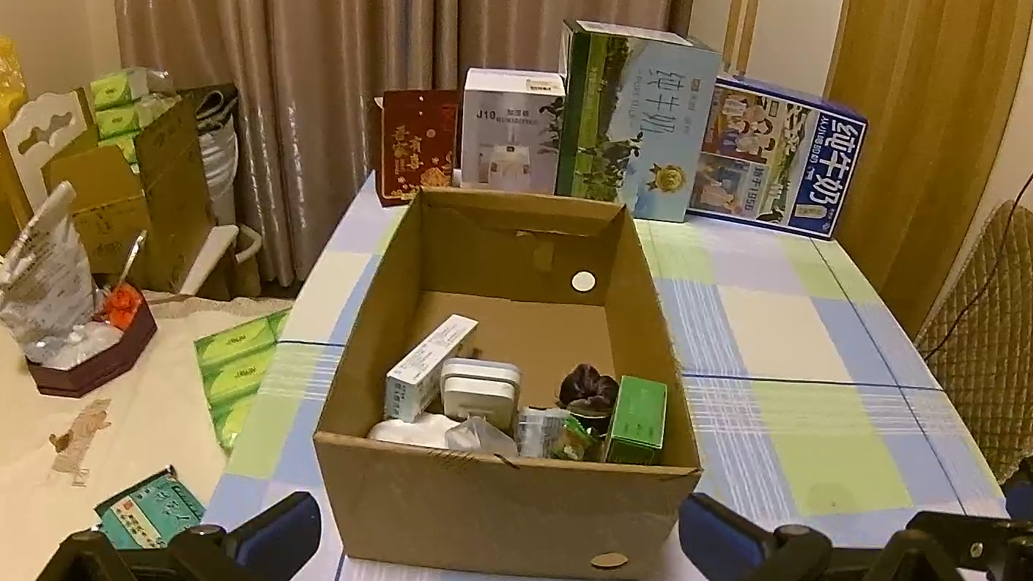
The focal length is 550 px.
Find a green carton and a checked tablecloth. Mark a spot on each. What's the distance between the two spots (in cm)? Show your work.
Green carton: pixel (634, 418), depth ≈ 32.7 cm
Checked tablecloth: pixel (794, 369), depth ≈ 55.9 cm
Gap in the image plane ≈ 25.4 cm
Depth gap = 55.9 - 32.7 = 23.2 cm
Straight-line distance = √(gap in the image plane² + depth gap²) = √(25.4² + 23.2²) = 34.4 cm
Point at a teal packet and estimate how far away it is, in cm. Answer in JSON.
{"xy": [149, 512], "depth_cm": 62.6}
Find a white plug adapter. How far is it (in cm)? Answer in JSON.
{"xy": [480, 389], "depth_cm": 42.3}
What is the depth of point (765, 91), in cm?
67.1
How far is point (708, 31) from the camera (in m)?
1.20
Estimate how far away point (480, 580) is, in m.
0.36
